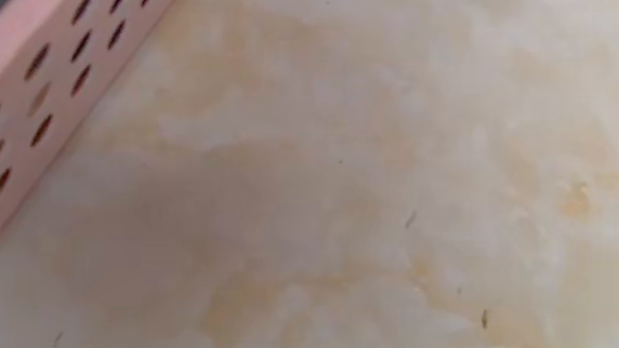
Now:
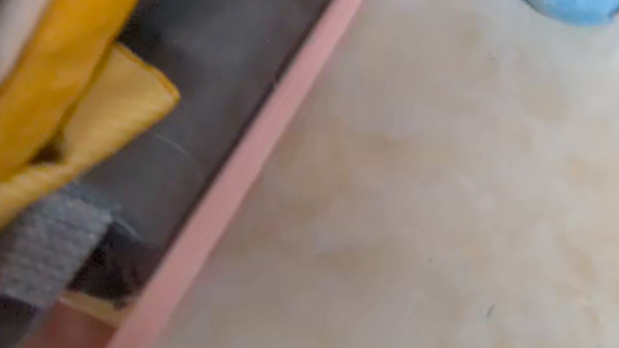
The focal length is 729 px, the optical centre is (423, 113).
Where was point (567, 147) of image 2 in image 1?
[512, 41]
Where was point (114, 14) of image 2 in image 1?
out of view
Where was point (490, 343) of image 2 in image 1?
[408, 256]
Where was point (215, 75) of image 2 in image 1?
out of view
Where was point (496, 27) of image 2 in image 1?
out of view
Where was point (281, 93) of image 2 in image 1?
out of view
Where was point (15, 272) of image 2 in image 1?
out of view
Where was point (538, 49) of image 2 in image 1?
out of view
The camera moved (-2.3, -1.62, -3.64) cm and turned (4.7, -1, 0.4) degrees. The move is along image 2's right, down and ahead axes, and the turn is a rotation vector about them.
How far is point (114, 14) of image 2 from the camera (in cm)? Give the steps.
Match in image 1: out of view, so can't triangulate
Estimated depth ~ 15.7 cm
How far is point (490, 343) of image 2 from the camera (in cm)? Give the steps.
Match in image 1: (408, 256)
Lens distortion: small, but non-square pixels can throw off triangulation
Estimated depth ~ 24.4 cm
